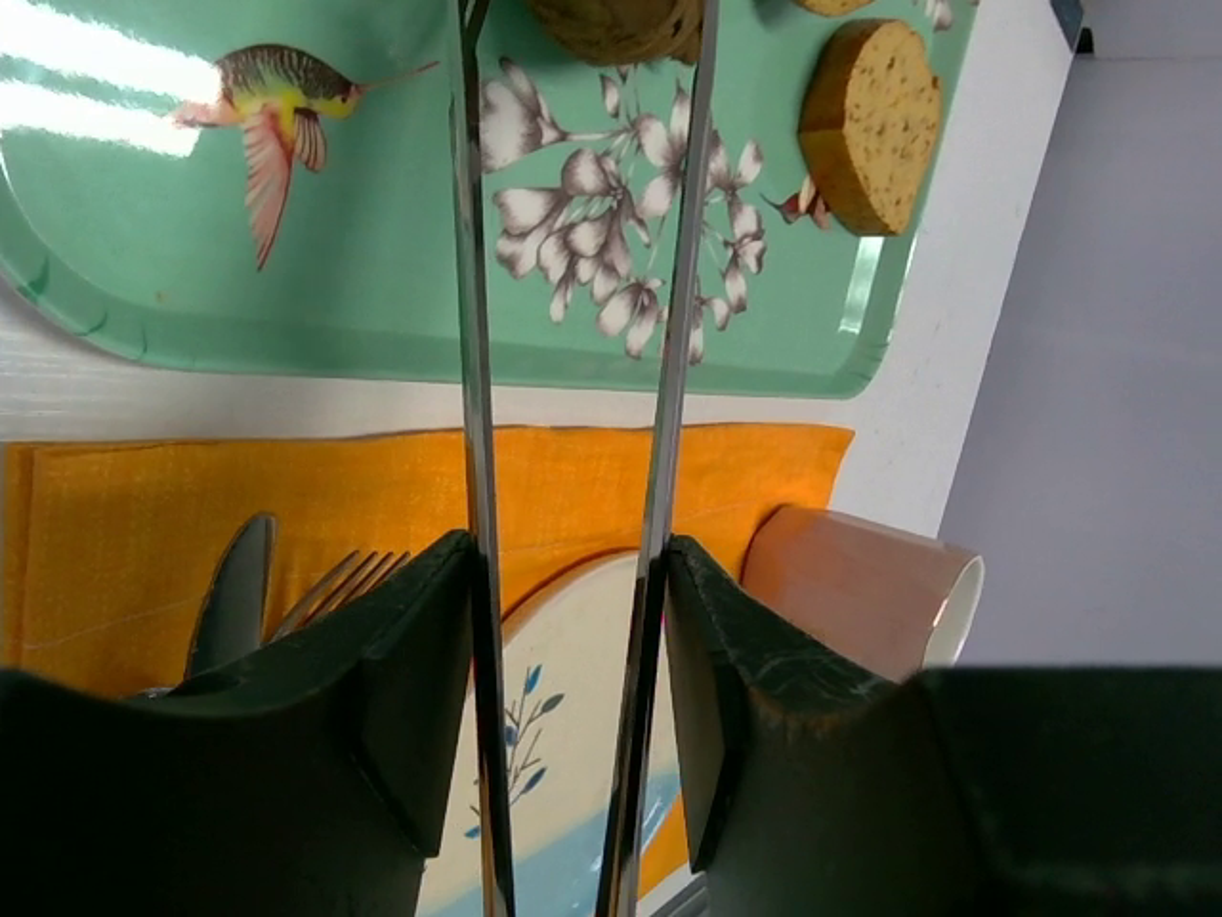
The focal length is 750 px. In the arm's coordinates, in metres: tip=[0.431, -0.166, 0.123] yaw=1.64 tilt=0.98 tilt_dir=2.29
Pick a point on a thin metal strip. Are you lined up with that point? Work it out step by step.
Thin metal strip: pixel (638, 677)
Going straight down, the gripper lands at: (312, 446)
Error right in the picture ≈ -0.009 m (measured in the arm's xy plane; from this camera angle, the point appears right of the landing spot)
Error up in the picture ≈ -0.013 m
Picture right, in the arm's axes = (cos(yaw), sin(yaw)) = (cos(1.64), sin(1.64)) = (-0.069, 0.998)
Picture up, in the arm's axes = (-sin(yaw), cos(yaw)) = (-0.998, -0.069)
Move = error right × picture right + error up × picture up = -0.009 × (-0.069, 0.998) + (-0.013) × (-0.998, -0.069) = (0.014, -0.008) m
New position = tip + move = (0.431, -0.166) + (0.014, -0.008) = (0.445, -0.174) m
Length of the move = √(0.014² + (-0.008)²) = 0.016 m
Lined up (within 0.02 m)? 0.016 < 0.02, so yes
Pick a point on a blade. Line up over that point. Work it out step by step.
Blade: pixel (226, 631)
Going straight down, the gripper lands at: (312, 446)
Error right in the picture ≈ -0.031 m
Error up in the picture ≈ -0.046 m
Picture right, in the arm's axes = (cos(yaw), sin(yaw)) = (cos(1.64), sin(1.64)) = (-0.069, 0.998)
Picture up, in the arm's axes = (-sin(yaw), cos(yaw)) = (-0.998, -0.069)
Move = error right × picture right + error up × picture up = -0.031 × (-0.069, 0.998) + (-0.046) × (-0.998, -0.069) = (0.048, -0.028) m
New position = tip + move = (0.431, -0.166) + (0.048, -0.028) = (0.479, -0.194) m
Length of the move = √(0.048² + (-0.028)²) = 0.056 m
Lined up before moving (within 0.02 m)? 0.056 ≥ 0.02, so no
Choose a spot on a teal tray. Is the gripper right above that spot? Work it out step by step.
Teal tray: pixel (128, 247)
Going straight down, the gripper lands at: (312, 446)
Error right in the picture ≈ -0.036 m
Error up in the picture ≈ 0.057 m
Picture right, in the arm's axes = (cos(yaw), sin(yaw)) = (cos(1.64), sin(1.64)) = (-0.069, 0.998)
Picture up, in the arm's axes = (-sin(yaw), cos(yaw)) = (-0.998, -0.069)
Move = error right × picture right + error up × picture up = -0.036 × (-0.069, 0.998) + 0.057 × (-0.998, -0.069) = (-0.054, -0.040) m
New position = tip + move = (0.431, -0.166) + (-0.054, -0.040) = (0.377, -0.206) m
Length of the move = √((-0.054)² + (-0.040)²) = 0.067 m
Lined up (within 0.02 m)? 0.067 ≥ 0.02, so no
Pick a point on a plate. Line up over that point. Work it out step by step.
Plate: pixel (566, 639)
Going straight down, the gripper lands at: (312, 446)
Error right in the picture ≈ 0.096 m
Error up in the picture ≈ -0.108 m
Picture right, in the arm's axes = (cos(yaw), sin(yaw)) = (cos(1.64), sin(1.64)) = (-0.069, 0.998)
Picture up, in the arm's axes = (-sin(yaw), cos(yaw)) = (-0.998, -0.069)
Move = error right × picture right + error up × picture up = 0.096 × (-0.069, 0.998) + (-0.108) × (-0.998, -0.069) = (0.101, 0.103) m
New position = tip + move = (0.431, -0.166) + (0.101, 0.103) = (0.532, -0.063) m
Length of the move = √(0.101² + 0.103²) = 0.144 m
Lined up before moving (within 0.02 m)? 0.144 ≥ 0.02, so no
